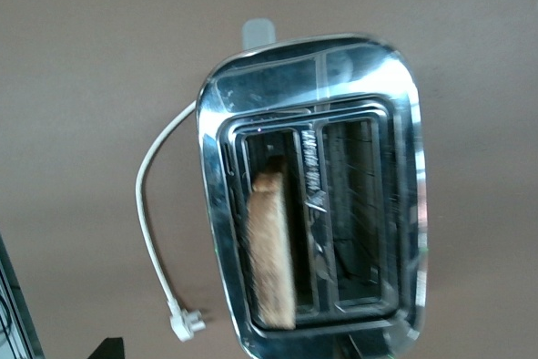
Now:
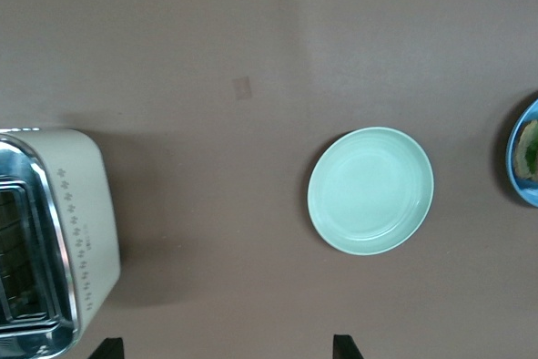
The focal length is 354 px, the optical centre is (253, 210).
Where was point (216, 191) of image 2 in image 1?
[494, 142]
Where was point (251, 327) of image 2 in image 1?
[522, 322]
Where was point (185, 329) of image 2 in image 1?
[434, 325]
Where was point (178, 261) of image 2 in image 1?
[436, 238]
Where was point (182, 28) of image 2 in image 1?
out of view
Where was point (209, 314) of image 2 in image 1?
[468, 306]
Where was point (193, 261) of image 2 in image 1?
[454, 237]
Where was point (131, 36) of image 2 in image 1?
out of view
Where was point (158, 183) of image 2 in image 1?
hidden
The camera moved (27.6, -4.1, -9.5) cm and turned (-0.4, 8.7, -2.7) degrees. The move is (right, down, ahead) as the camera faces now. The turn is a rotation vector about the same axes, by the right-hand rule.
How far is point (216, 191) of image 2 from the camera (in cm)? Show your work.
Match in image 1: (494, 142)
Lens distortion: small
With the camera's turn undone = (494, 142) rotated by (0.4, -8.7, 2.7) degrees = (425, 155)
Parallax in x = 425 - 216 = 209 px
Pixels from centre = 425 - 253 = 172 px
Depth = (focal length · move right - pixels from centre · move ahead) / parallax = (354 · 27.6 - 172 · (-9.5)) / 209 = (9770.4 - (-1634)) / 209 = 11404.4 / 209 = 54.6 cm
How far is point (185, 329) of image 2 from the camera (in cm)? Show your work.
Match in image 1: (434, 325)
Lens distortion: small
With the camera's turn undone = (434, 325) rotated by (0.4, -8.7, 2.7) degrees = (365, 322)
Parallax in x = 365 - 185 = 180 px
Pixels from centre = 365 - 253 = 112 px
Depth = (focal length · move right - pixels from centre · move ahead) / parallax = (354 · 27.6 - 112 · (-9.5)) / 180 = (9770.4 - (-1064)) / 180 = 10834.4 / 180 = 60.2 cm
